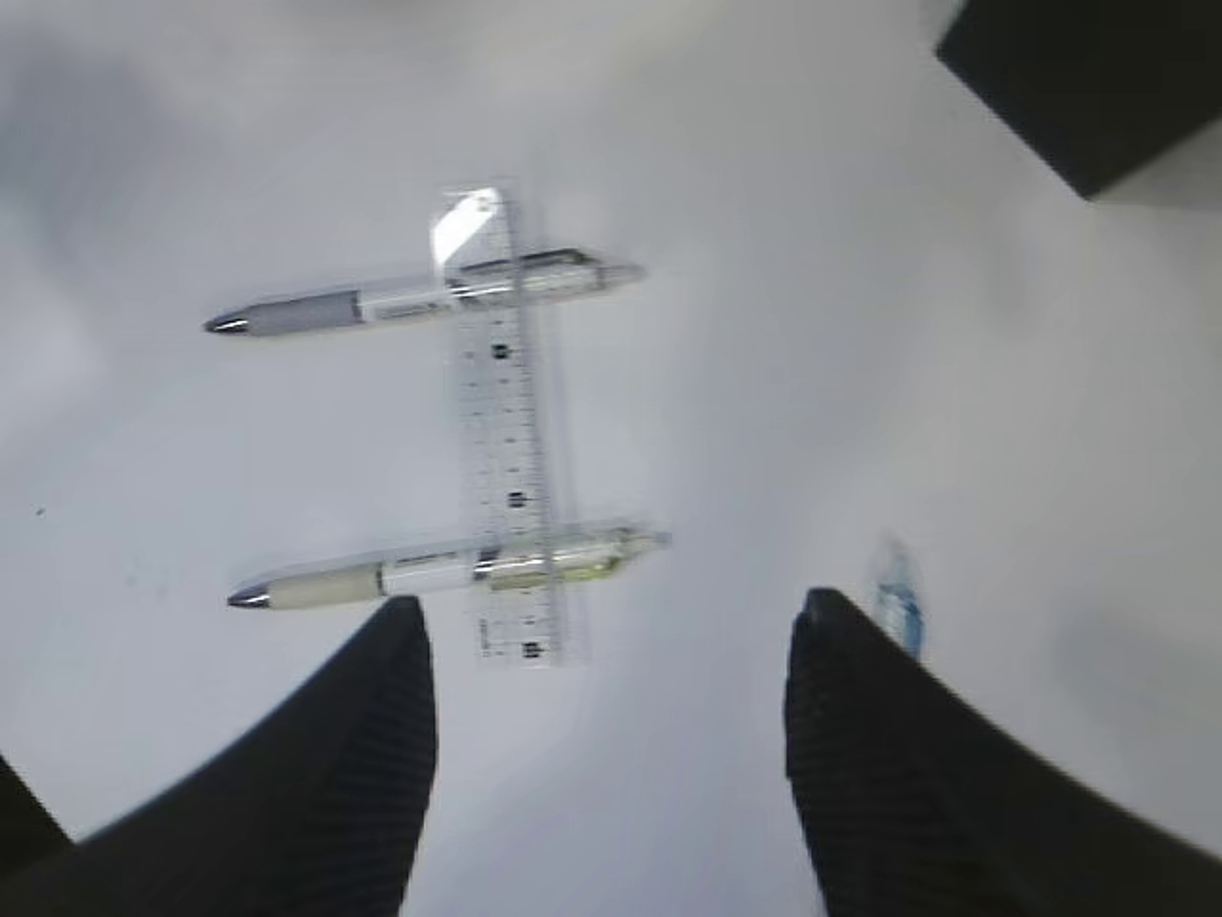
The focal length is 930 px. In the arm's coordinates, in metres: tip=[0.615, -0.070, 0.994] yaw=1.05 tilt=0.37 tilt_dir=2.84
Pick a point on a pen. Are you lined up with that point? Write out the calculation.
Pen: at (583, 554)
Spot straight below the gripper: (643, 456)
Offset right in the image ~ -0.020 m
Offset up in the image ~ -0.032 m
Image right, in the arm's axes = (cos(yaw), sin(yaw)) = (cos(1.05), sin(1.05)) = (0.498, 0.867)
Image up, in the arm's axes = (-sin(yaw), cos(yaw)) = (-0.867, 0.498)
Move = offset right * image right + offset up * image up = -0.020 * (0.498, 0.867) + (-0.032) * (-0.867, 0.498) = (0.018, -0.033) m
New position = tip + move = (0.615, -0.070) + (0.018, -0.033) = (0.633, -0.103) m
Length of the move = sqrt(0.018**2 + (-0.033)**2) = 0.038 m
Lined up (within 0.02 m)? 0.038 >= 0.02, so no
